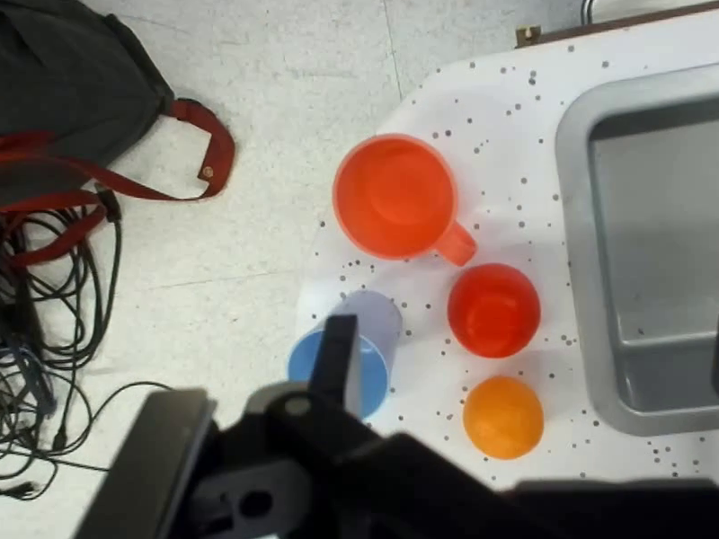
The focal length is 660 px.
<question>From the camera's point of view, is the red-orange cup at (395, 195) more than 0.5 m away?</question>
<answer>no</answer>
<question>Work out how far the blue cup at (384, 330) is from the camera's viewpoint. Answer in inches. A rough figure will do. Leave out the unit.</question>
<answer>13</answer>
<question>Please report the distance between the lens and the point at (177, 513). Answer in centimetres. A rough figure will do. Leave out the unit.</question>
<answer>9</answer>
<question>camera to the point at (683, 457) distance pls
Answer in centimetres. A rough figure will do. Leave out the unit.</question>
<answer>33</answer>
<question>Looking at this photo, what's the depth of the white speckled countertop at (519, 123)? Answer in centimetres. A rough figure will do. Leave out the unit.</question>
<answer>31</answer>
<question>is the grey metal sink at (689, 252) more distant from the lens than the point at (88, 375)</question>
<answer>no</answer>
